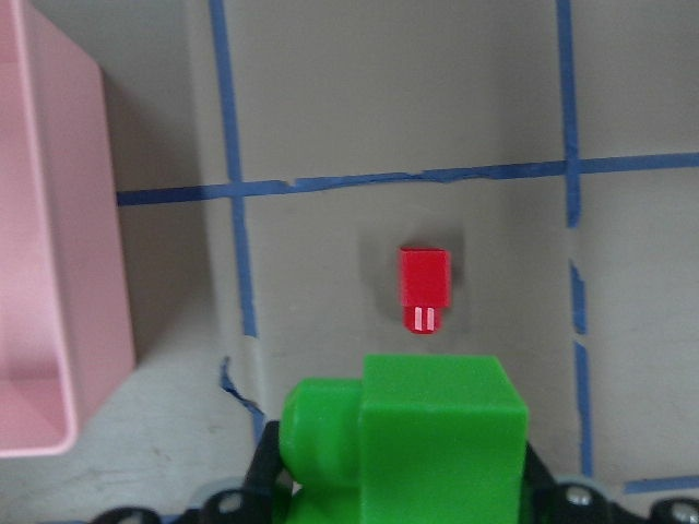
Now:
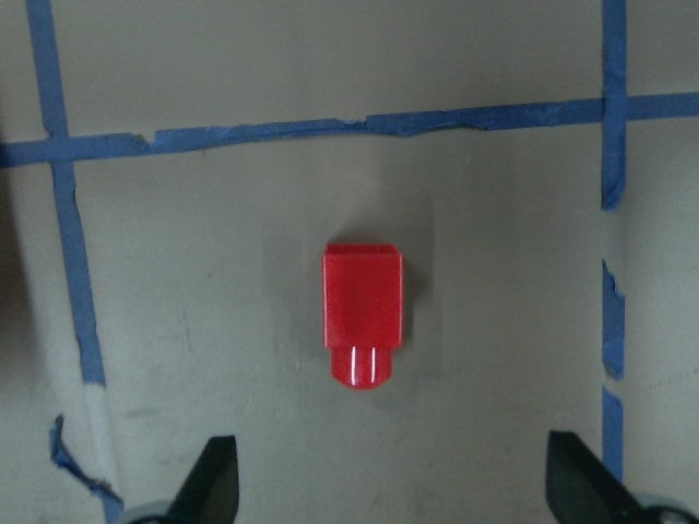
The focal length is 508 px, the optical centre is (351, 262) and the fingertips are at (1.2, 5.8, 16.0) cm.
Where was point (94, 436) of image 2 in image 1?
[248, 370]
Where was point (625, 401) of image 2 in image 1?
[588, 349]
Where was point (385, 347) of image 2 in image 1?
[437, 308]
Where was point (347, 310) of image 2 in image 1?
[415, 284]
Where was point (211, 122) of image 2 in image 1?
[328, 174]
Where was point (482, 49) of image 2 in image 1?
[492, 131]
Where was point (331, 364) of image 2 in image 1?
[403, 317]
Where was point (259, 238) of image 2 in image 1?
[356, 244]
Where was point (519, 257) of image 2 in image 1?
[517, 256]
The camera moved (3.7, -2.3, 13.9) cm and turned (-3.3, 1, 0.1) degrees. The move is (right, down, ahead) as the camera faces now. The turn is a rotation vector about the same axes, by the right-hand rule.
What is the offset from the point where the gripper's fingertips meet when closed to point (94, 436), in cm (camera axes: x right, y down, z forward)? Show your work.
In image 1: (248, 370)
Lens distortion: small
Corrected for the turn = (248, 370) rotated by (3.3, -1, -0.1) degrees = (240, 340)
Parallax in x = 240 - 94 = 146 px
Pixels from centre = 240 - 351 = -111 px
Depth = (focal length × move right - pixels from centre × move ahead) / parallax = (508 × 3.7 - (-111) × 13.9) / 146 = (1879.6 - (-1542.9)) / 146 = 3422.5 / 146 = 23.4 cm
Right of the camera = (x - centre x) × depth / focal length = (94 - 351) × 23.4 / 508 = -11.8 cm
Down from the camera = (y - centre y) × depth / focal length = (436 - 262) × 23.4 / 508 = 8.0 cm
Offset = (right, down, depth) - fingertips = (-11.8, 8.0, 23.4) - (1.2, 5.8, 16.0) = (-13.0, 2.2, 7.4) cm
Between the fingers? no
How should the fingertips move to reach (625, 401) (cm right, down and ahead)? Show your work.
In image 1: (588, 349)
Lens distortion: small
Corrected for the turn = (588, 349) rotated by (3.3, -1, -0.1) degrees = (576, 318)
Parallax in y = 318 - 401 = -83 px
Pixels from centre = 318 - 262 = 56 px
Depth = (focal length × move down - pixels from centre × move ahead) / parallax = (508 × (-2.3) - 56 × 13.9) / (-83) = (-1168.4 - 778.4) / (-83) = -1946.8 / (-83) = 23.5 cm
Right of the camera = (x - centre x) × depth / focal length = (625 - 351) × 23.5 / 508 = 12.7 cm
Down from the camera = (y - centre y) × depth / focal length = (401 - 262) × 23.5 / 508 = 6.4 cm
Offset = (right, down, depth) - fingertips = (12.7, 6.4, 23.5) - (1.2, 5.8, 16.0) = (11.5, 0.6, 7.5) cm
Between the fingers? no
